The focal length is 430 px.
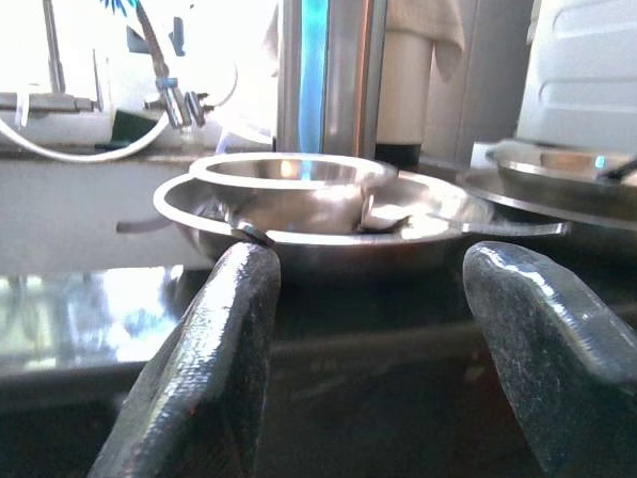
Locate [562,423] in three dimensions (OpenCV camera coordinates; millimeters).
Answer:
(38, 28, 65)

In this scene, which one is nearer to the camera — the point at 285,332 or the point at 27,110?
the point at 285,332

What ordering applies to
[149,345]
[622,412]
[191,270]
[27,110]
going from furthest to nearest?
[27,110] → [191,270] → [149,345] → [622,412]

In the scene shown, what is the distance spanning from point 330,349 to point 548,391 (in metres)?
0.105

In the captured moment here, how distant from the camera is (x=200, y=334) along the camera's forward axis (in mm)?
64

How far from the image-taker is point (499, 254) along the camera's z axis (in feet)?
0.283

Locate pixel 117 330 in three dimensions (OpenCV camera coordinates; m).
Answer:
(-0.074, 0.033, 0.157)

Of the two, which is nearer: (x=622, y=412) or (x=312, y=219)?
(x=622, y=412)

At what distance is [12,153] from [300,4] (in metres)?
0.411

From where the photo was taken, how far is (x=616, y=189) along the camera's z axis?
23.3 centimetres

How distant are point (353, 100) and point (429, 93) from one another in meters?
0.211

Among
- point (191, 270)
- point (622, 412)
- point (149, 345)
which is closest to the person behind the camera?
point (622, 412)

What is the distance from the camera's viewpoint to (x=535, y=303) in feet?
0.232

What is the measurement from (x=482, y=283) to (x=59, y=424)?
0.144 metres

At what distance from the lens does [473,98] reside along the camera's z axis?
749 millimetres

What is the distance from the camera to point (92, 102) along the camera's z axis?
1.848 feet

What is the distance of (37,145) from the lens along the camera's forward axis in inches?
21.81

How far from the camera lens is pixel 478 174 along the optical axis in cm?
31.1

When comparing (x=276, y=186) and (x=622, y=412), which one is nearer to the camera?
(x=622, y=412)

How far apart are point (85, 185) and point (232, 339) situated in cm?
59.4

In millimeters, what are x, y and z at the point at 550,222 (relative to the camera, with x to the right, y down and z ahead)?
(133, -10, 241)

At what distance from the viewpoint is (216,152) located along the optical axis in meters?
0.596

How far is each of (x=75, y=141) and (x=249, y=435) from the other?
0.634 metres
